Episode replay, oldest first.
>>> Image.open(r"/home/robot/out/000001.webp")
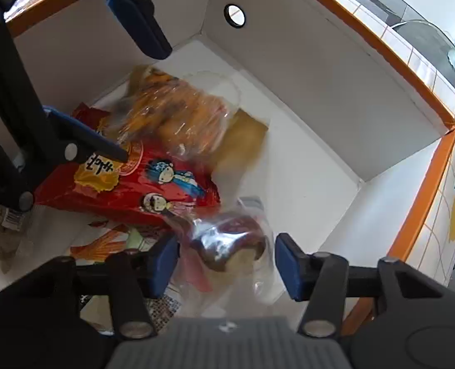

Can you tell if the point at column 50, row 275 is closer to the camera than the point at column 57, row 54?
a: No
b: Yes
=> b
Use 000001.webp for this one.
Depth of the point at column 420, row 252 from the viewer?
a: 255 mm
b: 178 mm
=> a
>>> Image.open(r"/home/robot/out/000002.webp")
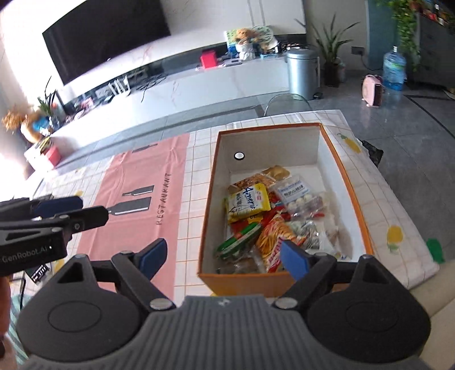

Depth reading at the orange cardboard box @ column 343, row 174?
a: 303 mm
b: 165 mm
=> a
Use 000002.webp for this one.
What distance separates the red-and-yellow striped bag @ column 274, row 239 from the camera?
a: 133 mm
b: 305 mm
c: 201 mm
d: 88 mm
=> b
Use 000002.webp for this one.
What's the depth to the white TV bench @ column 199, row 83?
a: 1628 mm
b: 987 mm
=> a
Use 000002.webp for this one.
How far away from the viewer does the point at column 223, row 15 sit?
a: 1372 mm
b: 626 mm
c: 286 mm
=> a
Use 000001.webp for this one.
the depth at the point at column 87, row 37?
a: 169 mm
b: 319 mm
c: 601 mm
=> a
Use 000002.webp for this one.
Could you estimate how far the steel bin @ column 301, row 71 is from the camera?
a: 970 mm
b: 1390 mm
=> b
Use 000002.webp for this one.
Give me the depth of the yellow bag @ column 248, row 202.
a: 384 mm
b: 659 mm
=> a
